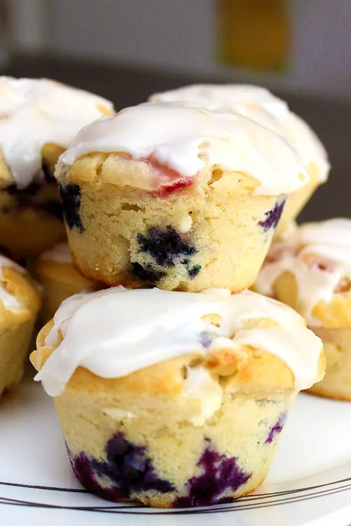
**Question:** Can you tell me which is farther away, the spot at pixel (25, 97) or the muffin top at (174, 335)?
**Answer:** My answer is the spot at pixel (25, 97).

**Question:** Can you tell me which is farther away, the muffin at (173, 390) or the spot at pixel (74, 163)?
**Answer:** My answer is the spot at pixel (74, 163).

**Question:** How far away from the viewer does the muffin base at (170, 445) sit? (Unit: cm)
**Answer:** It's roughly 21.7 cm from the lens.

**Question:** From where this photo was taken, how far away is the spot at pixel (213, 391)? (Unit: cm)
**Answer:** Its depth is about 21.2 cm.

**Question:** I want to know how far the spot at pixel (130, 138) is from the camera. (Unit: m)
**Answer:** I'd say 0.237 m.

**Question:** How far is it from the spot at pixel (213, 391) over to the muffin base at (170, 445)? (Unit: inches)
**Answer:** It's about 0.7 in.

